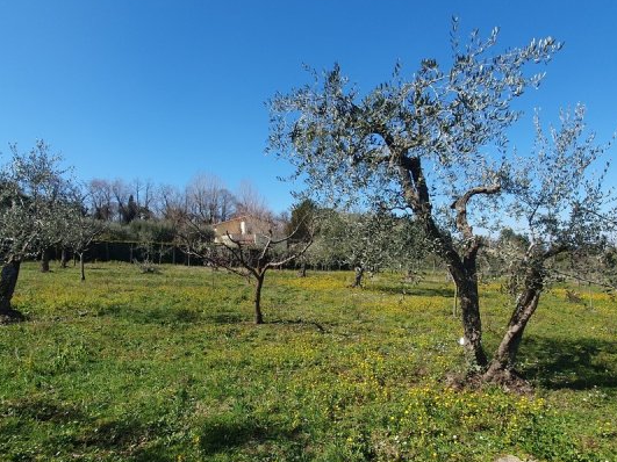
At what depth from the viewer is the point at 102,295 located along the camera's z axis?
62.7 feet

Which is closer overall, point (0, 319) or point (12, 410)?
point (12, 410)

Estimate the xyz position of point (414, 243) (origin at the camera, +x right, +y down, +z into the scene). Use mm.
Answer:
(2433, 313, 8675)

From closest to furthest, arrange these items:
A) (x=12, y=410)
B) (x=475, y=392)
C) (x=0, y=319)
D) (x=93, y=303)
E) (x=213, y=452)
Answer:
(x=213, y=452) < (x=12, y=410) < (x=475, y=392) < (x=0, y=319) < (x=93, y=303)

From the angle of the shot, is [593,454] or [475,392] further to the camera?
[475,392]

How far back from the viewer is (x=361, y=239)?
29.9 feet

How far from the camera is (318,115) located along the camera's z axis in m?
8.33

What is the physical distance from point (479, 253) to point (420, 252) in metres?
1.43

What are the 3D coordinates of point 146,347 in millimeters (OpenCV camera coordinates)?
(-4499, 3297, 10455)

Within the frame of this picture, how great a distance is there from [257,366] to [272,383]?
1.23 m

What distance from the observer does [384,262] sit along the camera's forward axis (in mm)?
9244

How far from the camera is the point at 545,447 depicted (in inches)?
224

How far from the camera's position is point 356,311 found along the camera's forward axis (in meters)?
17.9

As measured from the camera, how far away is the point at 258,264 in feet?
50.3

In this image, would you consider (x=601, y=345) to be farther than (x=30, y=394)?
Yes

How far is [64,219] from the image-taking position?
56.1 feet

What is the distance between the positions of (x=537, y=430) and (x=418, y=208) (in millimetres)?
4661

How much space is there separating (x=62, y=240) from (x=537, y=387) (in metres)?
20.0

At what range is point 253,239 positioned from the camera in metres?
35.0

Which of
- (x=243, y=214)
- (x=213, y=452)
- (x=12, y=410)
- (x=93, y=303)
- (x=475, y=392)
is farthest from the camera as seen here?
(x=243, y=214)

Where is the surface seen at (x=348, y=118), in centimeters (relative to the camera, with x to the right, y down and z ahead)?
(82, -225, 799)

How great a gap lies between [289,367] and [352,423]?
3185mm

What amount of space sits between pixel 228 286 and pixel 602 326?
20.8 meters
